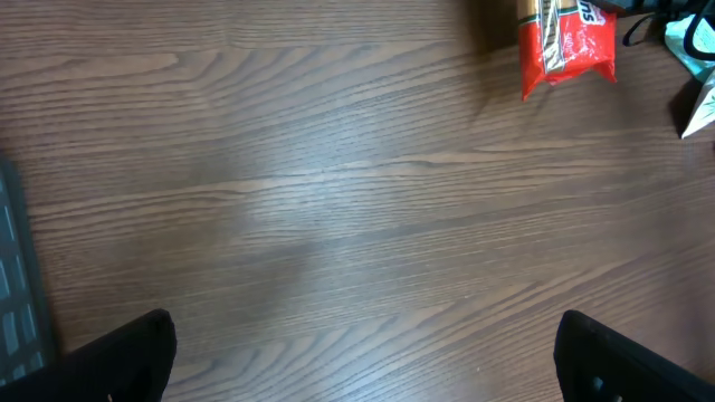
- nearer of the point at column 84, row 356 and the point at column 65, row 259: The point at column 84, row 356.
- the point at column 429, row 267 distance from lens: 15.4 in.
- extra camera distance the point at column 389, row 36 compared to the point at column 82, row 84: 2.7 in.
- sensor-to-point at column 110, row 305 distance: 12.5 in.
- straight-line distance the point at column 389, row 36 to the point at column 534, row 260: 11.9 in.
